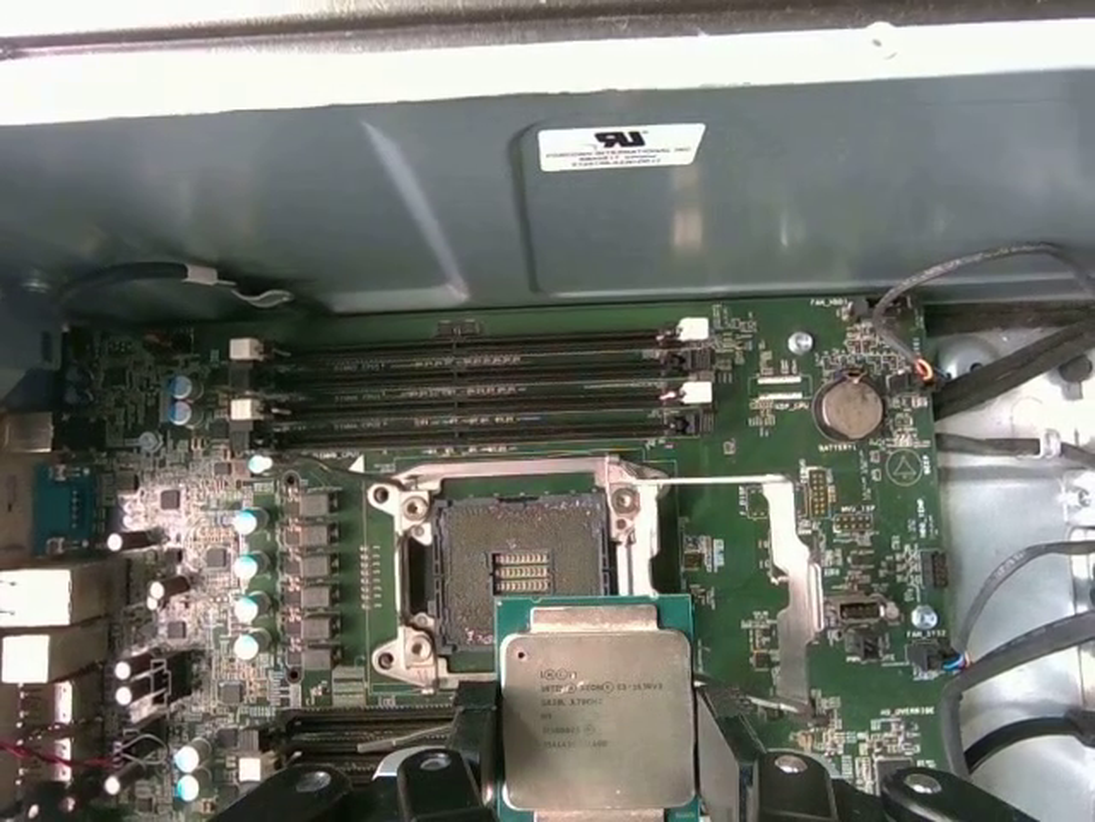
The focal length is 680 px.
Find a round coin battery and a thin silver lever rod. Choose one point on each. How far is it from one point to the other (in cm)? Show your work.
Round coin battery: pixel (842, 410), depth ≈ 22.6 cm
Thin silver lever rod: pixel (728, 480), depth ≈ 22.9 cm
Offset in the image plane ≈ 4.5 cm
Depth offset = 22.9 − 22.6 = 0.3 cm
Straight-line distance = √(offset in the image plane² + depth offset²) = √(4.5² + 0.3²) = 4.5 cm
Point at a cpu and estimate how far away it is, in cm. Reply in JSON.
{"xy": [597, 721], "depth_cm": 14.2}
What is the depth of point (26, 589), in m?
0.20
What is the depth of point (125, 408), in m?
0.24
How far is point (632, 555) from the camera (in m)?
0.22
